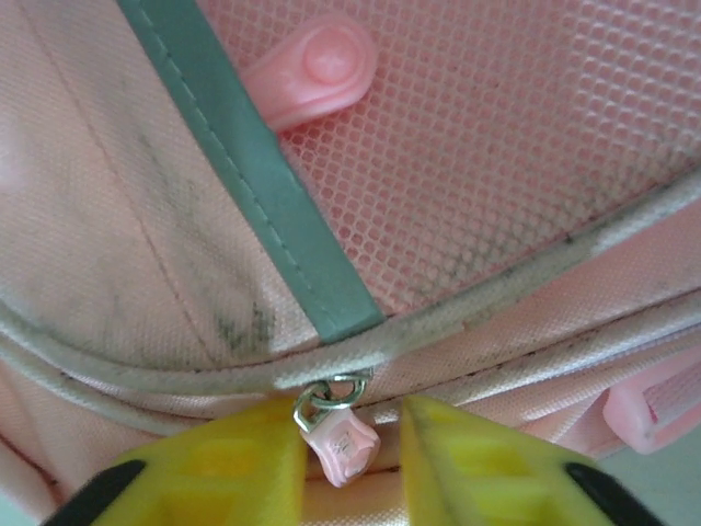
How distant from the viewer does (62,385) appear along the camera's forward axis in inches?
3.40

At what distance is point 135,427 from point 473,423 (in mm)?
68

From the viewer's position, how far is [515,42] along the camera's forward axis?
0.09 metres

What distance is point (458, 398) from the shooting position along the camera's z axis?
0.09 m

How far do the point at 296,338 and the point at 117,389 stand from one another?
0.04 m

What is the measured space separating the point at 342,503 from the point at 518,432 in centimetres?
4.2

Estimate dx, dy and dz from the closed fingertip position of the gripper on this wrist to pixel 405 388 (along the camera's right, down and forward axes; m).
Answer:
(0.011, -0.007, -0.003)

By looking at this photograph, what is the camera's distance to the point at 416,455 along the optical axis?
7.0cm

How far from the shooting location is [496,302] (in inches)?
3.39

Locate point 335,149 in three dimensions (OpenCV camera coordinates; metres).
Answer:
(-0.003, -0.023, 0.088)

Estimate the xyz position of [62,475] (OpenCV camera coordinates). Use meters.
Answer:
(-0.068, 0.050, 0.101)

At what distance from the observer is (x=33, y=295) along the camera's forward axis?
0.09m

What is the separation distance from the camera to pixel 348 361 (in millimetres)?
85

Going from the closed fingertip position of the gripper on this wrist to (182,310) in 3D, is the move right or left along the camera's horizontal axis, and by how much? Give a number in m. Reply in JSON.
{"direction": "left", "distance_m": 0.033}

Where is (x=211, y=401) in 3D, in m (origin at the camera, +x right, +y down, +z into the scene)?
(-0.027, 0.027, 0.083)

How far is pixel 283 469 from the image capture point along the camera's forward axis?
6.6cm

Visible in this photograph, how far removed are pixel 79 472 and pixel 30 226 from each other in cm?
5.8

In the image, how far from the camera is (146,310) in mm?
84

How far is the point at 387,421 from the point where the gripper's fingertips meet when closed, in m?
0.007

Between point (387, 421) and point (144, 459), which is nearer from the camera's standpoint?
point (144, 459)

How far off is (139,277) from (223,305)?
0.02 m

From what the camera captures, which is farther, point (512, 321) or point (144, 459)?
point (512, 321)
